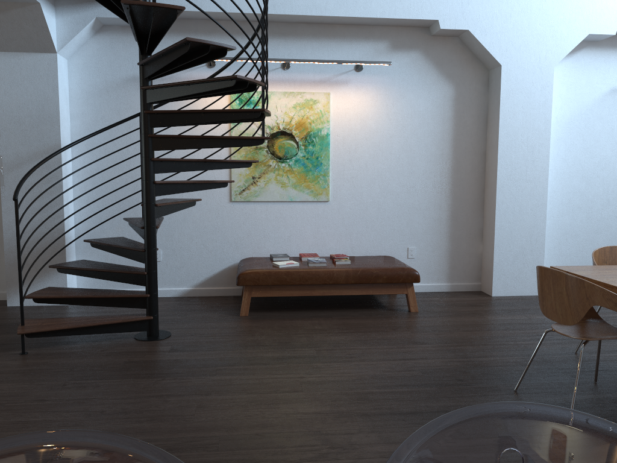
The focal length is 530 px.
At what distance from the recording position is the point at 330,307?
18.0ft

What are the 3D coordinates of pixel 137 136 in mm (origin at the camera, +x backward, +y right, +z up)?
(-5736, -1840, 1019)

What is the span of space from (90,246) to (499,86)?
4.78 meters

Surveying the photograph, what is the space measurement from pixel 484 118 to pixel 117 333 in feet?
14.8

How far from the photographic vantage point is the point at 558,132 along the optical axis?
6.23 m

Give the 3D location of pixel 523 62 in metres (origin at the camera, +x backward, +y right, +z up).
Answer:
(-5.80, 2.34, 1.83)

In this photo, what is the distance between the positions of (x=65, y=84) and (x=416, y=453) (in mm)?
5770

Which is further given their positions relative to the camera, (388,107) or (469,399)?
(388,107)

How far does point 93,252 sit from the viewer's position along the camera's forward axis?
5816 mm

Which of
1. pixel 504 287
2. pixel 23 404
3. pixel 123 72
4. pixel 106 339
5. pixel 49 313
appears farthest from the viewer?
pixel 504 287

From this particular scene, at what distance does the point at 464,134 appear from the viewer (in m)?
6.12

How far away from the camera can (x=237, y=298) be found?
5871mm

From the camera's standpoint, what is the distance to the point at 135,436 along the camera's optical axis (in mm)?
2775

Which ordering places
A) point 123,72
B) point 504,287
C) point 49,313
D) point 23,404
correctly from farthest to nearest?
point 504,287 > point 123,72 > point 49,313 > point 23,404

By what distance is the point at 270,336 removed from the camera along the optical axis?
4.52 metres

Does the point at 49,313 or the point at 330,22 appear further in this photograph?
the point at 330,22

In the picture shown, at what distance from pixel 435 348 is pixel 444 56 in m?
3.44

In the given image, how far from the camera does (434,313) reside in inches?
208

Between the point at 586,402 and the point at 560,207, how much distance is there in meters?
3.62

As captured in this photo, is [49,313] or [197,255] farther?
[197,255]

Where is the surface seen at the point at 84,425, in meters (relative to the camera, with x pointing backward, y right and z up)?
(-2.90, -1.22, -1.05)

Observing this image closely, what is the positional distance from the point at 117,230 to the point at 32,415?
3.03 metres

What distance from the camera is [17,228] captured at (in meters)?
4.07
